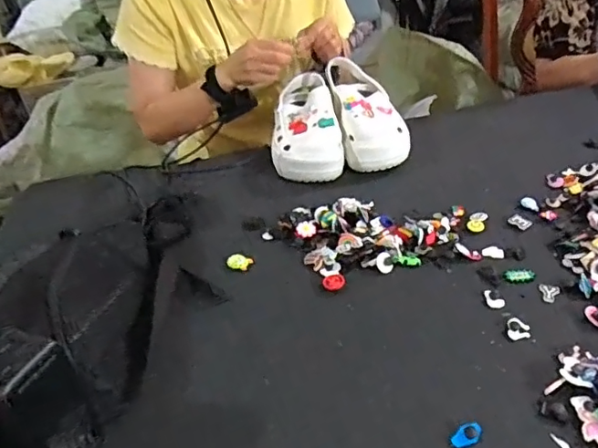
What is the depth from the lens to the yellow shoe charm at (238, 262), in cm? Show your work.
Edge pixels: (226, 260), (253, 264)
True span across the line of sight ≈ 3.5 cm
Apparent span = √((253 − 226)² + (264 − 260)²) = 27 px
Focal length ≈ 540 px
Distance from the camera = focal length × true span / apparent span = 540 × 3.5 / 27 = 70.0 cm
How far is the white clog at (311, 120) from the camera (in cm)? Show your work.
Edge pixels: (298, 74), (314, 183)
True span across the line of sight ≈ 18.3 cm
Apparent span = √((314 − 298)² + (183 − 74)²) = 110 px
Distance from the camera = focal length × true span / apparent span = 540 × 18.3 / 110 = 89.8 cm
